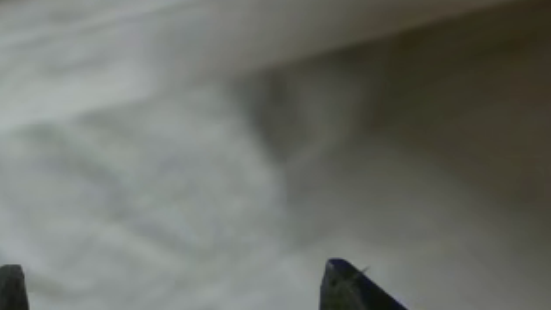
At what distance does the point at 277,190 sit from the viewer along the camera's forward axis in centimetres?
16.6

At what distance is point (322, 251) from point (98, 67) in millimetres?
89

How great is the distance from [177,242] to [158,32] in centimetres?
6.5

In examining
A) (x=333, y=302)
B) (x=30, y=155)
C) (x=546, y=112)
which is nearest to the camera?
(x=333, y=302)

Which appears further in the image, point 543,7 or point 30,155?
point 30,155

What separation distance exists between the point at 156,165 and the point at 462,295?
0.089 meters

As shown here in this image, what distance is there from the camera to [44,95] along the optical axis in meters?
0.180

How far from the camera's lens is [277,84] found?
0.548 ft

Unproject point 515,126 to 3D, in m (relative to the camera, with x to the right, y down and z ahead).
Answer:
(0.059, -0.008, 0.156)

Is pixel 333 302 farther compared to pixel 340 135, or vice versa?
pixel 340 135

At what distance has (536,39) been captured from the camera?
0.156m

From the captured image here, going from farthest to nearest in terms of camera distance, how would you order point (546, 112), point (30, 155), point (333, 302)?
point (30, 155), point (546, 112), point (333, 302)

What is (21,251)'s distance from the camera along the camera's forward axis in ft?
0.588

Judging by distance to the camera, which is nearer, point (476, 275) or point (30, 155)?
point (476, 275)

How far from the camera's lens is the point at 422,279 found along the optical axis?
159 mm

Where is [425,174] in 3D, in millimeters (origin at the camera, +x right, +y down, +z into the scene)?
(38, 5, 160)

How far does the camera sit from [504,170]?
15.7cm

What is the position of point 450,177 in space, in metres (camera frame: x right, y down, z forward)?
(0.044, 0.005, 0.159)

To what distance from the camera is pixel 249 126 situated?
6.61 inches

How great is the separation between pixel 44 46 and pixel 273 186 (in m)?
0.090

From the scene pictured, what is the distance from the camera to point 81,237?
0.176m

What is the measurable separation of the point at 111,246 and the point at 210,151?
0.143ft
